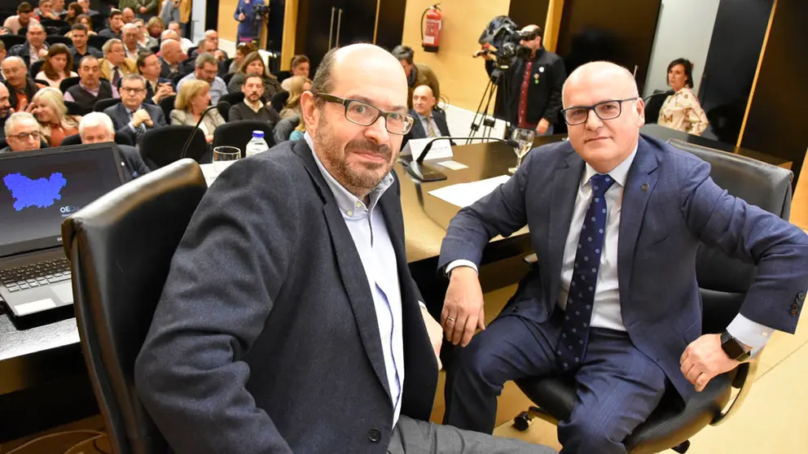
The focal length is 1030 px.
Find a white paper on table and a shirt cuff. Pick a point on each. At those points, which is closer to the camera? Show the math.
White paper on table: at (468, 190), depth ~ 331.7 cm
Shirt cuff: at (749, 333), depth ~ 257.9 cm
Comparison: 257.9 < 331.7
Closer to the camera: shirt cuff
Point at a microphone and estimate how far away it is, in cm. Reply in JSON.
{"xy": [436, 173], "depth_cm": 347.9}
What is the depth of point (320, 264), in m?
2.209
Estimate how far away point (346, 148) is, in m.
2.302
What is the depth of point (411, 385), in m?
2.424
